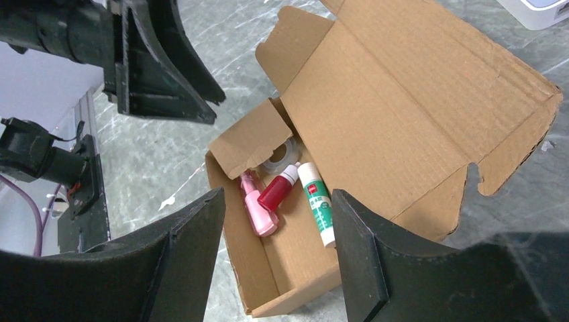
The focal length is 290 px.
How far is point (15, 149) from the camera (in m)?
0.46
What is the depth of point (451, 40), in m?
0.19
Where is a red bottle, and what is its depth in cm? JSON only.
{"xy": [279, 188], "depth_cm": 28.9}
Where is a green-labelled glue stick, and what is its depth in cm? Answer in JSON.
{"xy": [313, 184], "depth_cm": 27.2}
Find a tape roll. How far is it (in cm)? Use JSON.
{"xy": [273, 168], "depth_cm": 31.7}
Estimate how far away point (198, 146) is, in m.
0.42
